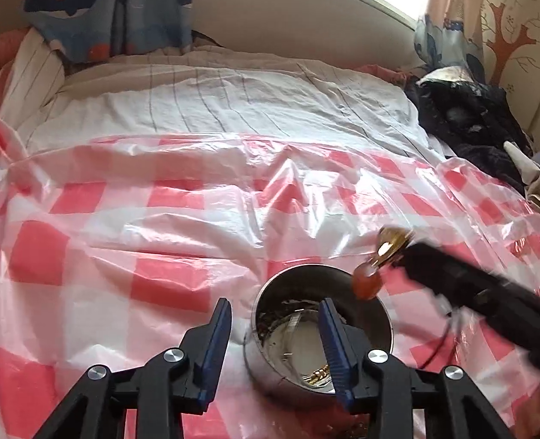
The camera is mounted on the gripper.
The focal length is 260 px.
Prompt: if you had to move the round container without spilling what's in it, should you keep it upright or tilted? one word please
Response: upright

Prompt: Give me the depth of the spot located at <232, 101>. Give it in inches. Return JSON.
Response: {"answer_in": 20.2}

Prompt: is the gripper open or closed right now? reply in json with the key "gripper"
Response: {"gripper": "open"}

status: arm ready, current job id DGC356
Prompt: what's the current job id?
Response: the current job id is DGC356.

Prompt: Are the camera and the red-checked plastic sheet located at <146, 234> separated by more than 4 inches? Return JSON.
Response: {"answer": true}

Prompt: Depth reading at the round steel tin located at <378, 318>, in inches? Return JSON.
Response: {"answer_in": 6.8}

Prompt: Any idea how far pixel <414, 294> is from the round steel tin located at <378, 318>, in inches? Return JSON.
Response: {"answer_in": 3.2}

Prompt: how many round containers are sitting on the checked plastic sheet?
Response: just one

